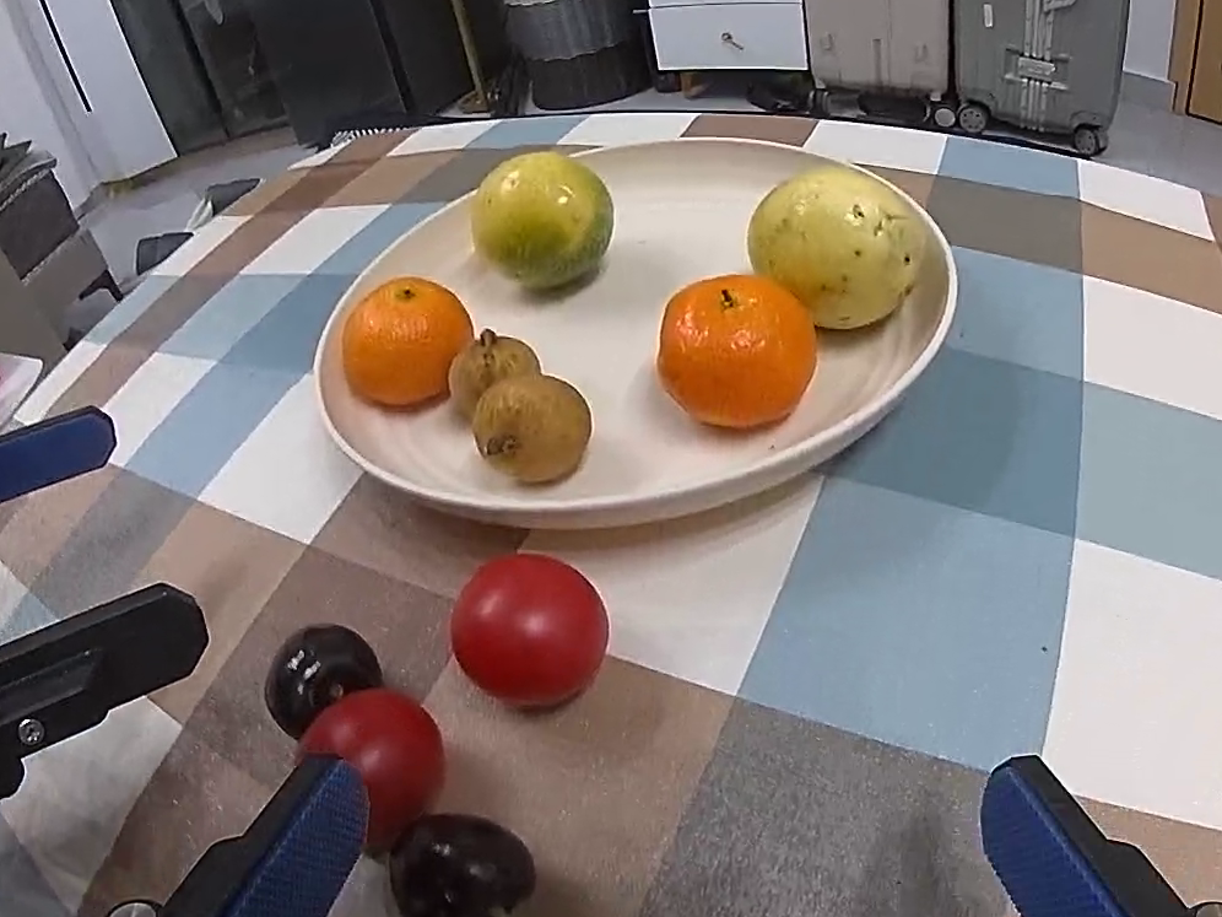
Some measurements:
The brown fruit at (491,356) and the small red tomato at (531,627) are 3 in apart.
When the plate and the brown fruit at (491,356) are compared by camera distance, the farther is the plate.
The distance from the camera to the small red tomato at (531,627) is 6 in.
